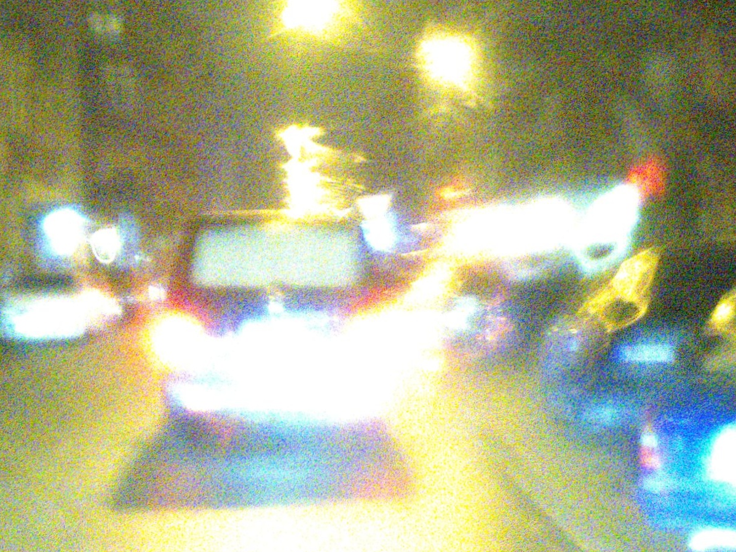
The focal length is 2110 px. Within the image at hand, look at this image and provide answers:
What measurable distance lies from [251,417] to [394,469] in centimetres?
127

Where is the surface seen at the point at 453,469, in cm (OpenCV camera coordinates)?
(62, 140, 1534)

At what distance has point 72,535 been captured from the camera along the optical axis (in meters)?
11.6

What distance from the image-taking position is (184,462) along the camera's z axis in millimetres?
15953

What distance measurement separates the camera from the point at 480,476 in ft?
50.2

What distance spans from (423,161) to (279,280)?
159ft

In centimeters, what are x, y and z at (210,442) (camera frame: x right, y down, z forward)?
(-127, 134, 1702)

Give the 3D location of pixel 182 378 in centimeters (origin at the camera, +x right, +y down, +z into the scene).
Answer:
(-146, 80, 1659)

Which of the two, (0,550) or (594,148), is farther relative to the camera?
(594,148)

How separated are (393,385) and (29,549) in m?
6.08

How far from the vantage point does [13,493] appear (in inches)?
537

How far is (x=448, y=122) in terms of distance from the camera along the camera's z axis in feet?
213

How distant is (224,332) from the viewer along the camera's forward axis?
16766mm

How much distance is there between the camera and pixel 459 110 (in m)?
65.1

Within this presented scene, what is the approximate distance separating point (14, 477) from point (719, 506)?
7.00 metres

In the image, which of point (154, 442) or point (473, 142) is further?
point (473, 142)

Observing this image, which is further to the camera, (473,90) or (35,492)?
(473,90)

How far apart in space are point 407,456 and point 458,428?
2.48 meters

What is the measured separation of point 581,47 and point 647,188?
14.1 feet

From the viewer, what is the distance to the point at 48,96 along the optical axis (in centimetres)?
6400

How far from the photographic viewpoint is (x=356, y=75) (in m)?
65.0

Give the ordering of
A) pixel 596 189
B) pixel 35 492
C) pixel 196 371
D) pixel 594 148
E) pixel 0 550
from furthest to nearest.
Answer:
1. pixel 596 189
2. pixel 594 148
3. pixel 196 371
4. pixel 35 492
5. pixel 0 550

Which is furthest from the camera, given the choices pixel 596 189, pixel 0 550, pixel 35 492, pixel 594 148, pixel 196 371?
pixel 596 189
